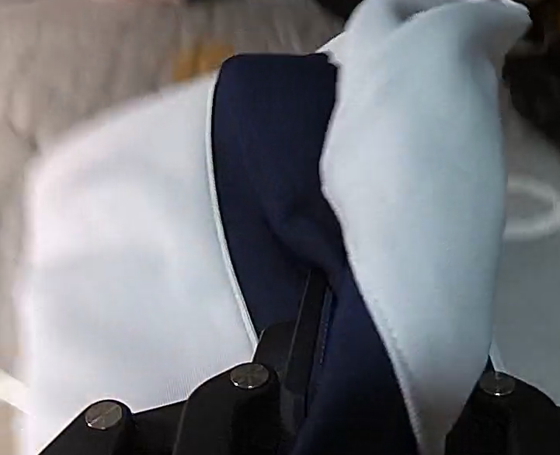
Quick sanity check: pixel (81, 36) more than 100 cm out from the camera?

no

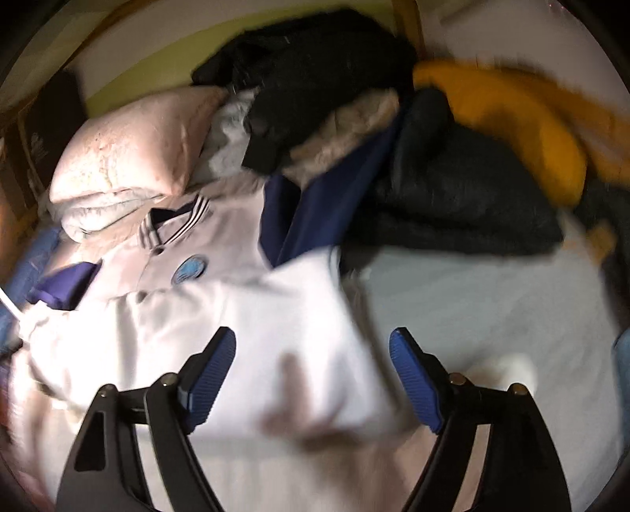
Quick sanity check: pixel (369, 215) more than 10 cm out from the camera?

yes

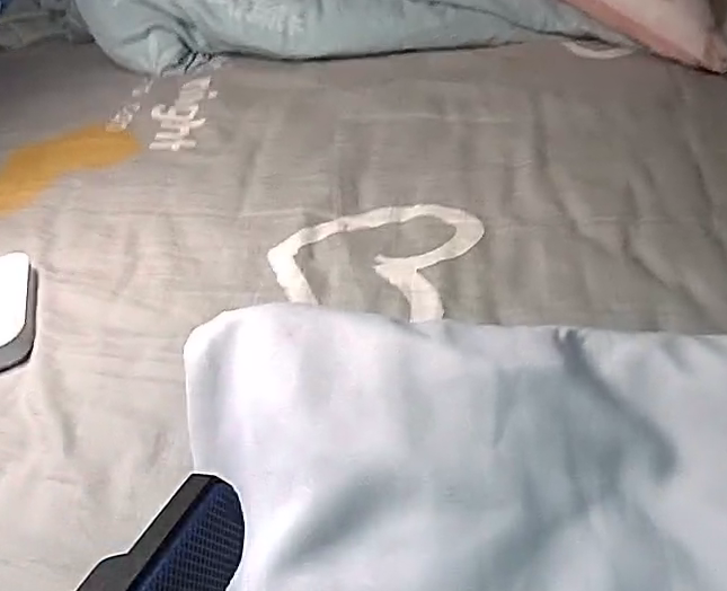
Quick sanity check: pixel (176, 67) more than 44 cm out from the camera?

yes

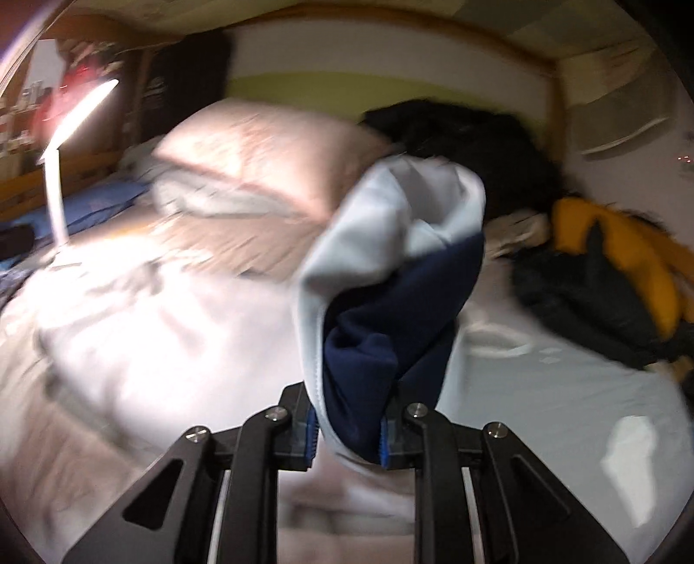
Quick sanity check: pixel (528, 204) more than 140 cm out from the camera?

no

